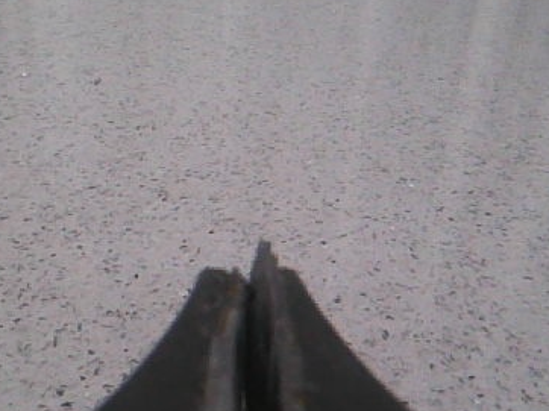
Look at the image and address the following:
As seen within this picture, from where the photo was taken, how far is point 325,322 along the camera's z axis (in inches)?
3.94

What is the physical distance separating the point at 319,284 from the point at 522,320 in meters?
0.065

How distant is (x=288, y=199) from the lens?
0.295 m

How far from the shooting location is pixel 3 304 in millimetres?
226

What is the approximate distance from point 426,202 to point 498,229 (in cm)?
2.9

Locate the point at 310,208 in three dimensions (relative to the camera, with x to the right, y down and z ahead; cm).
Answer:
(1.4, 0.1, 29.1)

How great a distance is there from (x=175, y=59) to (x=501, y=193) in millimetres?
201

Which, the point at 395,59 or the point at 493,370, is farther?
the point at 395,59

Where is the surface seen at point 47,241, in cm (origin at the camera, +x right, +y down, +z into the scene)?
(-7.8, 1.2, 25.6)

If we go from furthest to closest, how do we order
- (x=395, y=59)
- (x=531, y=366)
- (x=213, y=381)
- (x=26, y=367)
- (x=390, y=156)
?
(x=395, y=59), (x=390, y=156), (x=531, y=366), (x=26, y=367), (x=213, y=381)

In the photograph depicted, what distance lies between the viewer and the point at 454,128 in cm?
37.1

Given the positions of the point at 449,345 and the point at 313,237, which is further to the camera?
the point at 313,237

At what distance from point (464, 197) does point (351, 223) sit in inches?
2.22

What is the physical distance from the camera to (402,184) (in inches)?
12.40

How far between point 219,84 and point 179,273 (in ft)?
0.568

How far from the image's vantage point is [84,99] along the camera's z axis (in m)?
0.362

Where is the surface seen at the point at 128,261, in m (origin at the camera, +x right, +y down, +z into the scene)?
(-0.049, 0.019, 0.250)

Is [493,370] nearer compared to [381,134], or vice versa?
[493,370]

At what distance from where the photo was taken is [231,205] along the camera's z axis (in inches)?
11.34

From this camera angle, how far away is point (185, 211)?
0.920 ft

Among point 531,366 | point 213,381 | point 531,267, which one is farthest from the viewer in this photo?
point 531,267

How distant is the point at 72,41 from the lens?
432mm

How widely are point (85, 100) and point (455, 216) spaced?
0.605 feet
